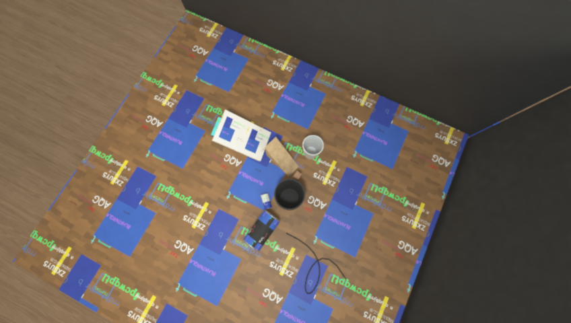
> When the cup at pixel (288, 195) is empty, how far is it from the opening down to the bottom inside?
roughly 102 mm
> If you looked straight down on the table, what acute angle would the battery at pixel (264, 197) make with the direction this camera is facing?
roughly 17 deg
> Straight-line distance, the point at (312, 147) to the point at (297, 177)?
roughly 144 mm
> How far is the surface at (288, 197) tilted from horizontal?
roughly 0 deg
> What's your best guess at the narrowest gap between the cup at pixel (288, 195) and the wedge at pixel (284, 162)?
roughly 39 mm
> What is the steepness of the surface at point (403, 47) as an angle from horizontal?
roughly 90 deg
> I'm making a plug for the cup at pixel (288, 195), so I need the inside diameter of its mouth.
roughly 90 mm
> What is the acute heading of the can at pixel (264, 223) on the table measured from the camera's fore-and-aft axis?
roughly 36 deg
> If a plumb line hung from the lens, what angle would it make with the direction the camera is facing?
roughly 13 deg
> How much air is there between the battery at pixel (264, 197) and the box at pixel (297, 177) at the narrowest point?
roughly 101 mm
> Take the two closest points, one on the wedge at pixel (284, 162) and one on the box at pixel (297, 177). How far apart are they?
roughly 13 mm
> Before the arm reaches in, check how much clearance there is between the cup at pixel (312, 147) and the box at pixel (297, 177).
roughly 63 mm
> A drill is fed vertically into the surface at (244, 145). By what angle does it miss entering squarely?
roughly 30 deg
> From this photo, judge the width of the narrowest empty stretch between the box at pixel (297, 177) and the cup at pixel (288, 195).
roughly 14 mm
